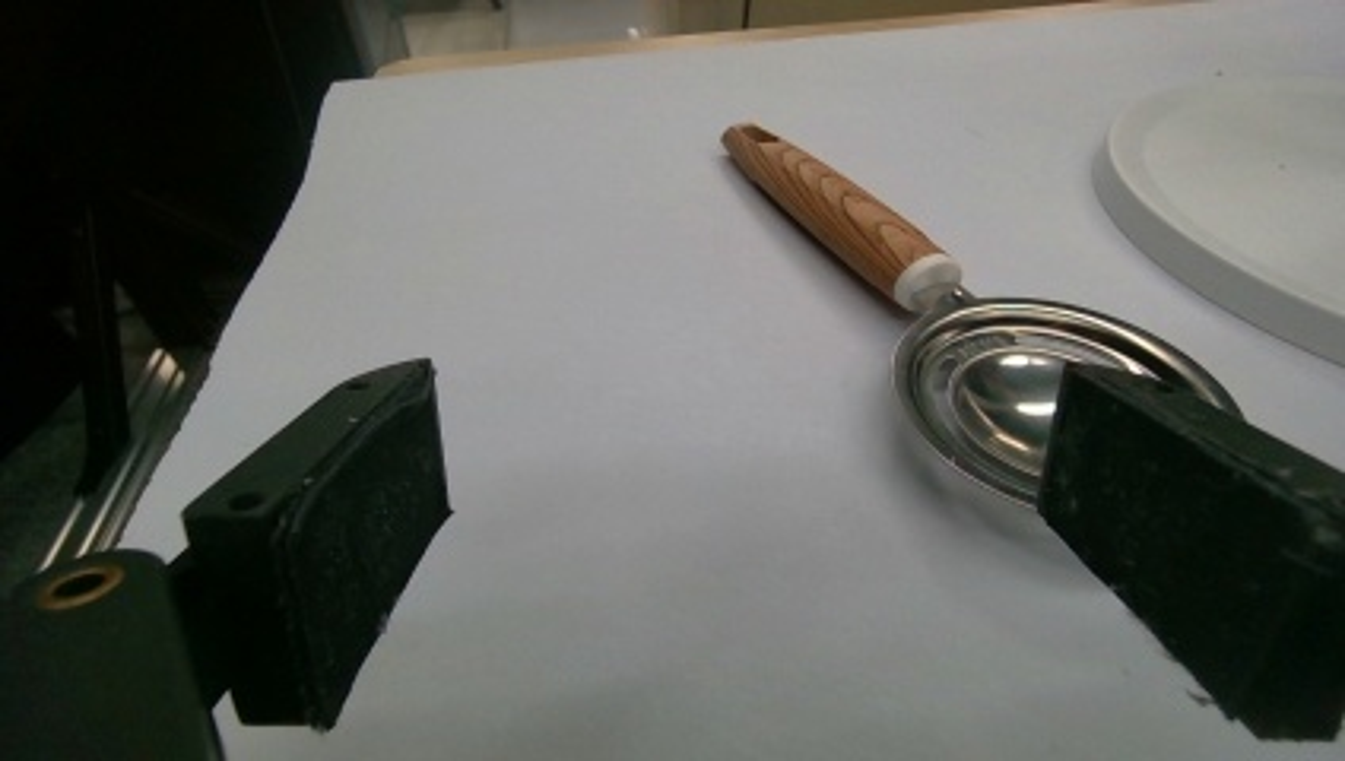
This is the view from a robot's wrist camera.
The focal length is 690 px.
Query: Is the scoop at 988,350 less or more of a hazard to an arm working on the left side of the view than to one on the right?
Result: less
Query: Suppose another picture is butted against this photo's right edge. Is the scoop at 988,350 nearer that shared border than the opposite edge?
Result: yes
